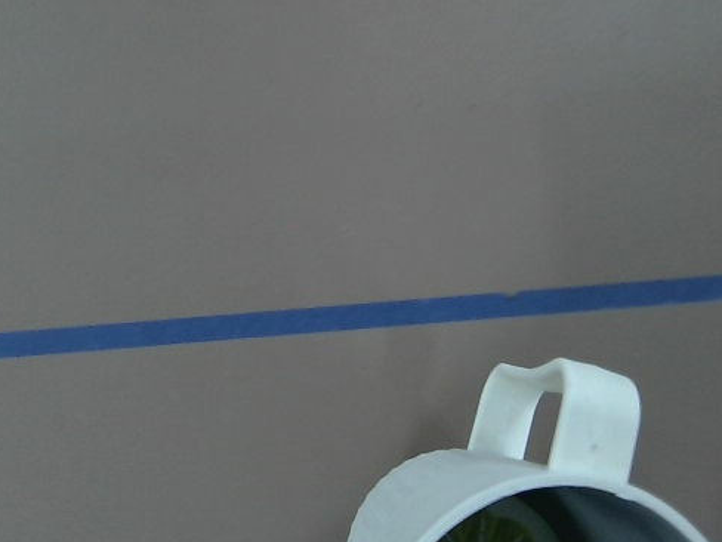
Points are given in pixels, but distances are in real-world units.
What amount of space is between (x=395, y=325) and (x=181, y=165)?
0.350ft

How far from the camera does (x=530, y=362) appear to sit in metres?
0.272

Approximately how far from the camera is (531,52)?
0.285 metres

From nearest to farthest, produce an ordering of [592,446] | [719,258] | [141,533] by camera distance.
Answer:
[592,446]
[141,533]
[719,258]

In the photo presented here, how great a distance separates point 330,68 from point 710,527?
23.2cm

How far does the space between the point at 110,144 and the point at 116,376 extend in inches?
3.66

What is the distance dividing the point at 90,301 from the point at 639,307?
21.6cm

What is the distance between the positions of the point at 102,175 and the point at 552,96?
0.602 feet

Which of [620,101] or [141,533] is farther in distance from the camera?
[620,101]

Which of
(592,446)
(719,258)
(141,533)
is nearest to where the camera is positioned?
(592,446)

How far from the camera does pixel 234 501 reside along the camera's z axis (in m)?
0.260

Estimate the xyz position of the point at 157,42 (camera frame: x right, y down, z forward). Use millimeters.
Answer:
(-83, -93, 278)

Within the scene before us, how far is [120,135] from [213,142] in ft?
0.124

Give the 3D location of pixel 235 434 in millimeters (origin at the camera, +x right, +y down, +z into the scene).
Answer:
(-48, 63, 263)

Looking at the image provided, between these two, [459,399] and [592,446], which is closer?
[592,446]

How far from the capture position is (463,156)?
27.9cm

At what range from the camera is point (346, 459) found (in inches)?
10.40

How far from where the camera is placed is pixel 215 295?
269mm

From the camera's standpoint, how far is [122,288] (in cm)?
26.7

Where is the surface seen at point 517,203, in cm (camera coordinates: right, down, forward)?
(6.2, -2.7, 27.8)

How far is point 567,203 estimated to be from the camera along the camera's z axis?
27.9 cm

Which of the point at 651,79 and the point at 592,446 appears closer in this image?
the point at 592,446

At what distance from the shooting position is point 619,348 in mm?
274
